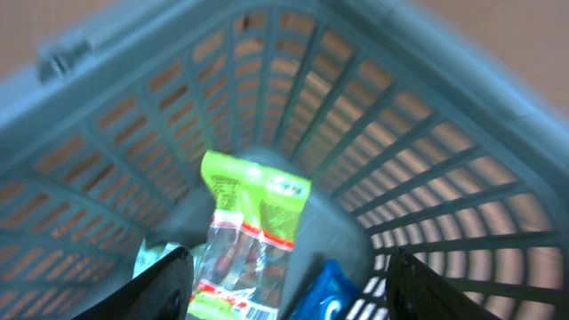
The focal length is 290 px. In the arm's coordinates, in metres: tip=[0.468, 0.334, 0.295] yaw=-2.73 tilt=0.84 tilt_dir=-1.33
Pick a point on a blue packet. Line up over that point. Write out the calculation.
Blue packet: pixel (332, 292)
Going straight down, the gripper lands at: (244, 268)
Offset right in the image ≈ 0.097 m
Offset up in the image ≈ -0.025 m
Image right, in the arm's axes = (cos(yaw), sin(yaw)) = (cos(-2.73), sin(-2.73)) = (-0.916, -0.400)
Image up, in the arm's axes = (-sin(yaw), cos(yaw)) = (0.400, -0.916)
Move = offset right × image right + offset up × image up = 0.097 × (-0.916, -0.400) + (-0.025) × (0.400, -0.916) = (-0.099, -0.016) m
New position = tip + move = (0.468, 0.334) + (-0.099, -0.016) = (0.369, 0.318) m
Distance to move = √((-0.099)² + (-0.016)²) = 0.100 m
Lined up before moving (within 0.02 m)? 0.100 ≥ 0.02, so no
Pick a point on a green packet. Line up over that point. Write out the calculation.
Green packet: pixel (260, 194)
Going straight down, the gripper lands at: (244, 268)
Offset right in the image ≈ 0.013 m
Offset up in the image ≈ 0.079 m
Image right, in the arm's axes = (cos(yaw), sin(yaw)) = (cos(-2.73), sin(-2.73)) = (-0.916, -0.400)
Image up, in the arm's axes = (-sin(yaw), cos(yaw)) = (0.400, -0.916)
Move = offset right × image right + offset up × image up = 0.013 × (-0.916, -0.400) + 0.079 × (0.400, -0.916) = (0.020, -0.078) m
New position = tip + move = (0.468, 0.334) + (0.020, -0.078) = (0.488, 0.256) m
Distance to move = √(0.020² + (-0.078)²) = 0.081 m
Lined up before moving (within 0.02 m)? 0.081 ≥ 0.02, so no
